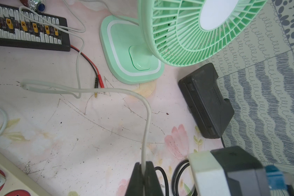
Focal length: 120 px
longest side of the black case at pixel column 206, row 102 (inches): 9.1
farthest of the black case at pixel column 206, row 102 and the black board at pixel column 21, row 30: black case
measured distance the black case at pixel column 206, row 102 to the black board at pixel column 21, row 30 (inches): 19.8
